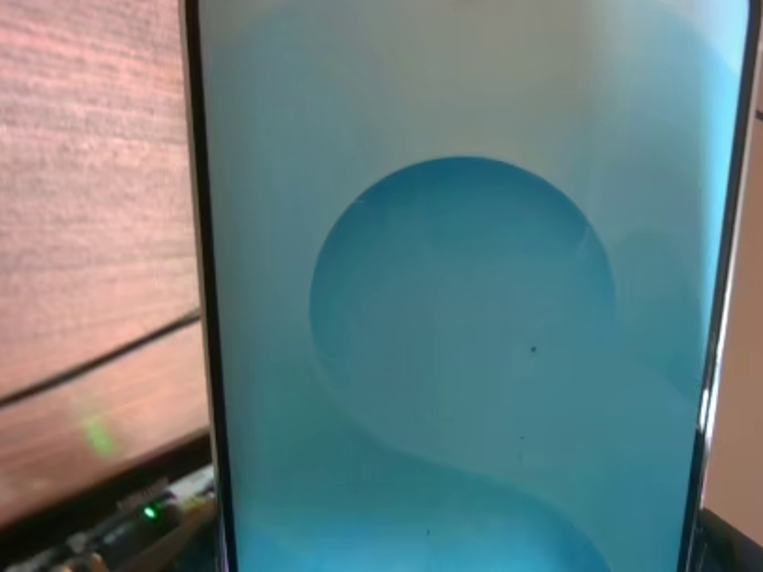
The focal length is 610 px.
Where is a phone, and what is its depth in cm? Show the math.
Position in the image: (467, 143)
Edges: (207, 324), (722, 324)
Size in the image = 722 − 207 = 515 px
True size ≈ 7.2 cm
Distance from the camera = focal length × true size / size in the image = 610 × 7.2 / 515 = 8.5 cm
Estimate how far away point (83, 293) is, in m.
0.243
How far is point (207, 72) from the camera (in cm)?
7.7
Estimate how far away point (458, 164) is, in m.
0.079
